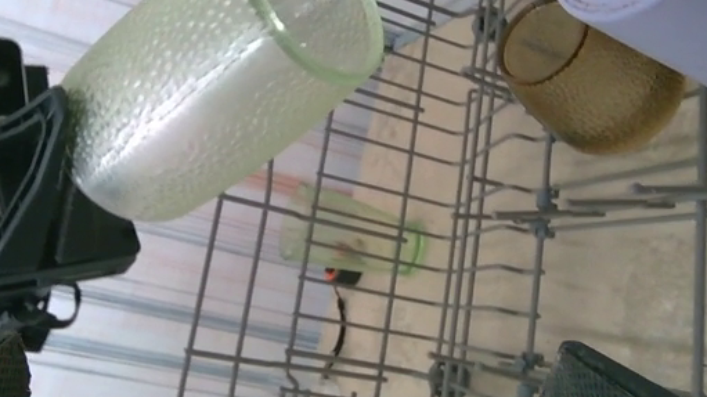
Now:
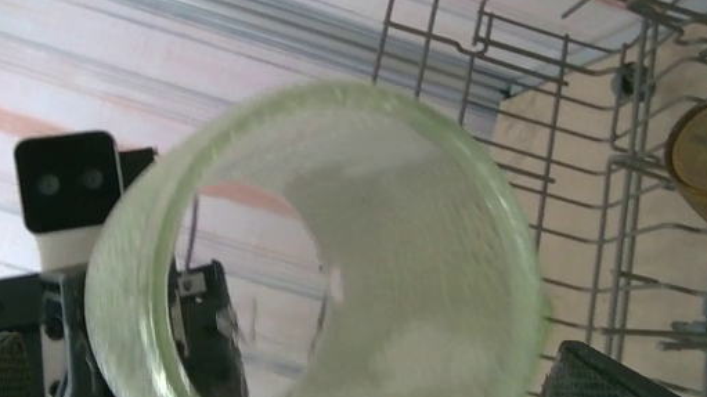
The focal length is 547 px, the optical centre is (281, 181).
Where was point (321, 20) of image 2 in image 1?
out of view
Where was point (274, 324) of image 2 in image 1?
[176, 272]
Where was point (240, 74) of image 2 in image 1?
hidden
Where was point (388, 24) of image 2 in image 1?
out of view
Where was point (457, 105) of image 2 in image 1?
hidden
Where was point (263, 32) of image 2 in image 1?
out of view
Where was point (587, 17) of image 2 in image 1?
out of view
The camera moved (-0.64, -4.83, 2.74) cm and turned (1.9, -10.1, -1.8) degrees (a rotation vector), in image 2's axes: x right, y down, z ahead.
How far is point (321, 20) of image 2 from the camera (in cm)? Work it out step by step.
Same point in image 1: out of view, so can't triangulate
Estimated depth ~ 78.0 cm
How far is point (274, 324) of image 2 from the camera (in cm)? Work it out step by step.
Same point in image 1: (176, 272)
Lens distortion: small
With the camera's turn undone = (176, 272) rotated by (-1.9, 10.1, 1.8) degrees = (270, 287)
Parallax in y = 287 - 324 = -37 px
Pixels from centre = 287 - 181 = 106 px
Depth = (focal length * move down - pixels from centre * move ahead) / parallax = (547 * (-4.83) - 106 * 2.74) / (-37) = (-2642.01 - 290.44) / (-37) = -2932.45 / (-37) = 79.3 cm
